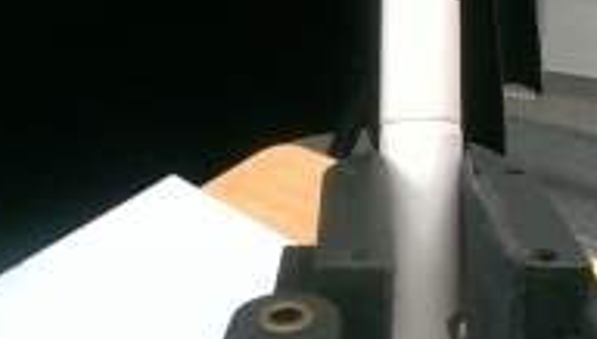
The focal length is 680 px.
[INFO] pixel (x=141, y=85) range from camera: 86.3 centimeters
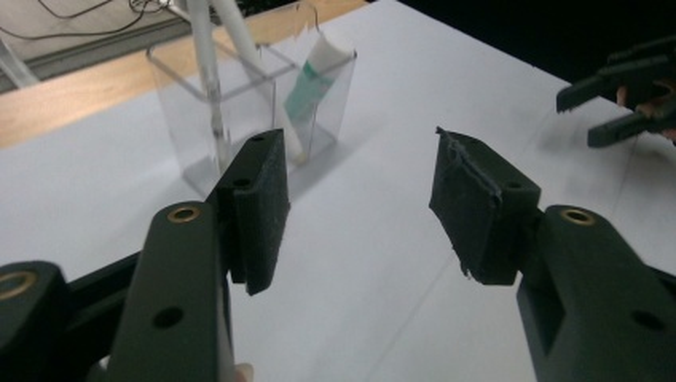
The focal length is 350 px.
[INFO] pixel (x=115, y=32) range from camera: 147.7 centimeters
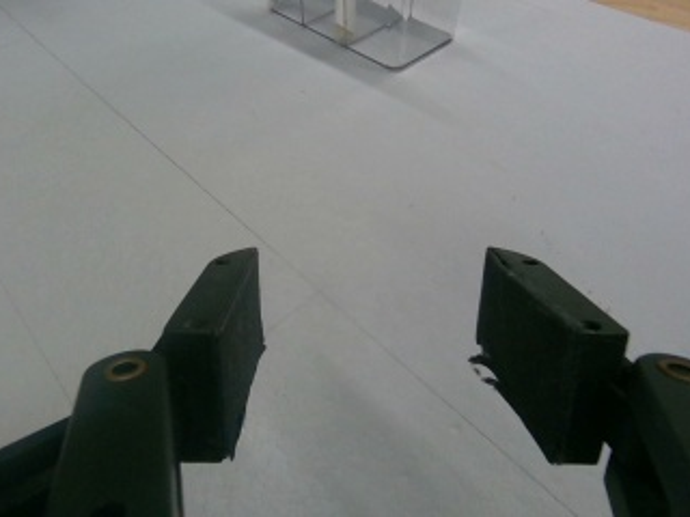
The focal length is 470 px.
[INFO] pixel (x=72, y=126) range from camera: 25.4 centimeters
